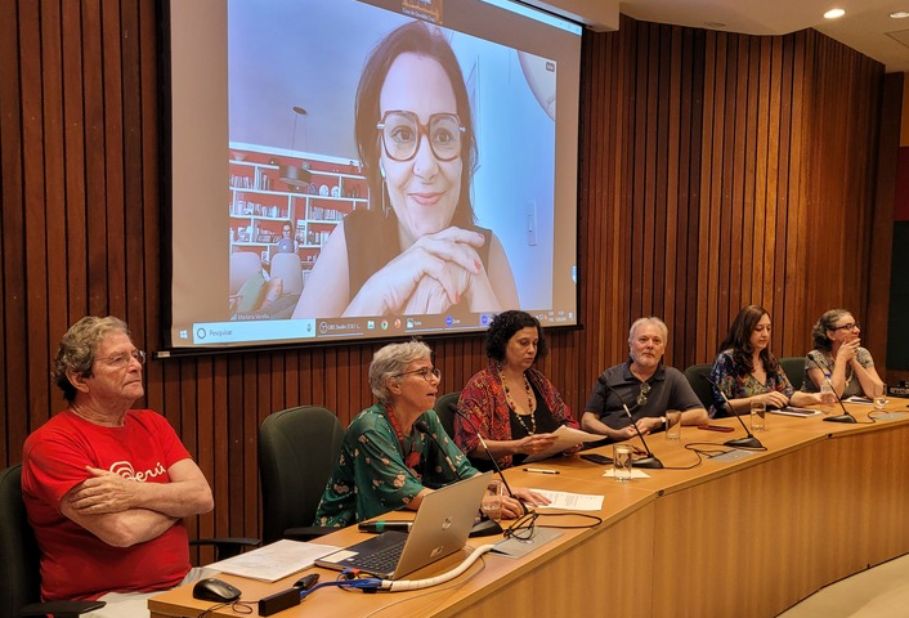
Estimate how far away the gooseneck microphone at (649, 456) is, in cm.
332.6
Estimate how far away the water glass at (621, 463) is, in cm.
313.3
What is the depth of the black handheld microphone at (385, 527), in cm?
244.3
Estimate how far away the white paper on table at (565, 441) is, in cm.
327.1
